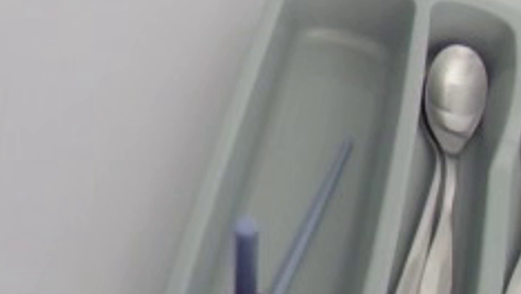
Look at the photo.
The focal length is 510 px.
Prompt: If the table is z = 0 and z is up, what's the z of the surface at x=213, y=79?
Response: 0.0cm

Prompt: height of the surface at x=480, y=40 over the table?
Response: 3.8cm

